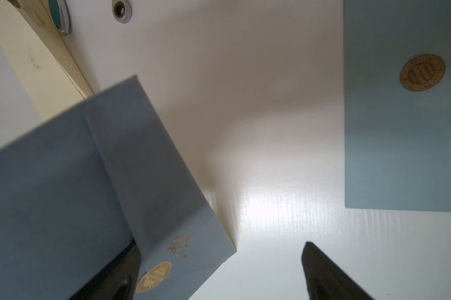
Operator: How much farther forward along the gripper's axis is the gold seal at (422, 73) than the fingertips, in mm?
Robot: 100 mm.
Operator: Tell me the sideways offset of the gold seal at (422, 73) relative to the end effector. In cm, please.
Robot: Right by 17.0 cm.
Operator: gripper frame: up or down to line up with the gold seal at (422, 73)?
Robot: Up.
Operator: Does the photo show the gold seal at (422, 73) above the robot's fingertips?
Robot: Yes.
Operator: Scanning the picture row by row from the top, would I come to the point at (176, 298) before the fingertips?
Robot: No.
